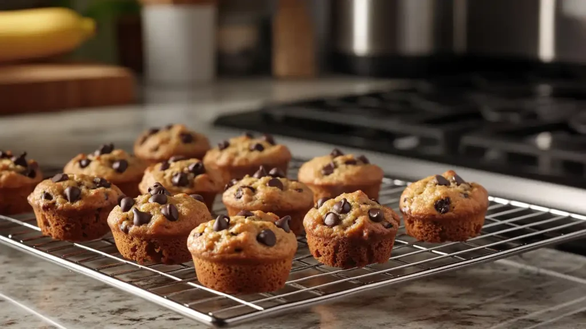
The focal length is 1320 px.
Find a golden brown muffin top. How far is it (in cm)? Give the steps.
Pixel: (244, 237)
Endpoints: (187, 239), (294, 236)
Size in pixels = sqrt((294 - 187)^2 + (239 - 236)^2) = 107 px
Real size: about 5.3 cm
Distance = focal length * real size / size in pixels = 1320 * 5.3 / 107 = 65.4 cm
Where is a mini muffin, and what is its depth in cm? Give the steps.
Pixel: (244, 252)
Endpoints: (192, 254), (296, 249)
Size in pixels = sqrt((296 - 192)^2 + (254 - 249)^2) = 104 px
Real size: about 5.1 cm
Distance = focal length * real size / size in pixels = 1320 * 5.1 / 104 = 64.7 cm
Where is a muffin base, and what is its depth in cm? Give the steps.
Pixel: (242, 275)
Endpoints: (196, 273), (288, 275)
Size in pixels = sqrt((288 - 196)^2 + (275 - 273)^2) = 92 px
Real size: about 4.5 cm
Distance = focal length * real size / size in pixels = 1320 * 4.5 / 92 = 64.6 cm
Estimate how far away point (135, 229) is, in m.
0.69
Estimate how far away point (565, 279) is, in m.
0.68
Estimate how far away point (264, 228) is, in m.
0.65
